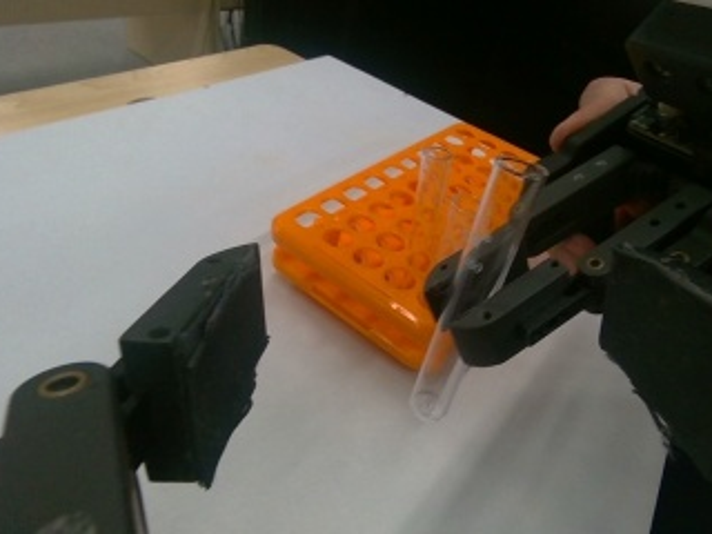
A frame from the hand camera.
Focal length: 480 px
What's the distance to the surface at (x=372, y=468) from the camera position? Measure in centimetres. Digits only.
23.6
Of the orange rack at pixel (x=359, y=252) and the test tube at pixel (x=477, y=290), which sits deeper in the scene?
orange rack
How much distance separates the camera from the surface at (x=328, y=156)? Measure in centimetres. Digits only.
44.4
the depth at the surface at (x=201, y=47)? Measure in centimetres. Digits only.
175.6
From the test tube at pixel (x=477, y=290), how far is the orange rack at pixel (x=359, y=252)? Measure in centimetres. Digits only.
13.8
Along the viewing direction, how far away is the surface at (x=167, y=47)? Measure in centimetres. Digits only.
189.4
